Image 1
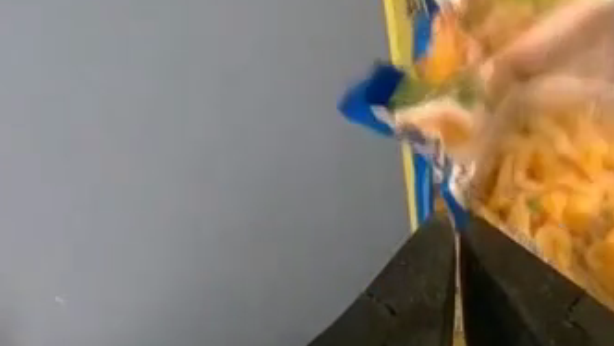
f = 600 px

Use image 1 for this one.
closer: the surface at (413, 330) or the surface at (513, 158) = The surface at (413, 330).
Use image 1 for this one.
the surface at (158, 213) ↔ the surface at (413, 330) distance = 17.9cm.
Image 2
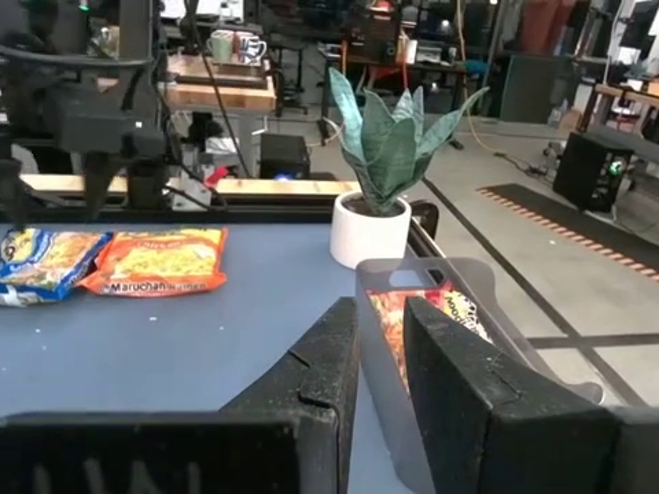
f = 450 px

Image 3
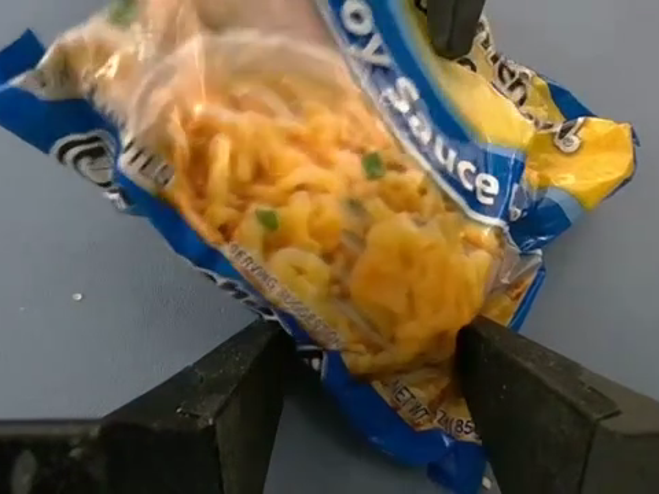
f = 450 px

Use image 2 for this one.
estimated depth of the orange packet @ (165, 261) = 47.6cm.
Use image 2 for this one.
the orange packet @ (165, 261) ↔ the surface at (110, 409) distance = 17.5cm.
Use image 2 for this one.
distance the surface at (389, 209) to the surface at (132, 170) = 34.0cm.
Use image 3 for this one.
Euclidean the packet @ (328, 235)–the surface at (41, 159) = 9.0cm.
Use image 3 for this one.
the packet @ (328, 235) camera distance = 8.3cm.
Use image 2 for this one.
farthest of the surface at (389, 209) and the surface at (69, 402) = The surface at (389, 209).
